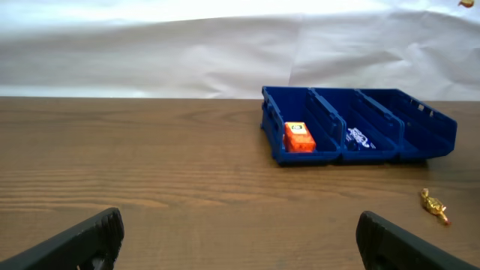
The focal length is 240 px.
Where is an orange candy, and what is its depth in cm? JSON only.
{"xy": [299, 136], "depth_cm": 39.8}
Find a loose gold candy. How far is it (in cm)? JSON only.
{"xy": [434, 205], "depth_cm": 32.9}
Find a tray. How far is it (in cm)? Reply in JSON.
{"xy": [375, 156], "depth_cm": 39.8}
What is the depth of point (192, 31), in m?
0.532
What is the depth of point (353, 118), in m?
0.495
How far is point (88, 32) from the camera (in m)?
0.518
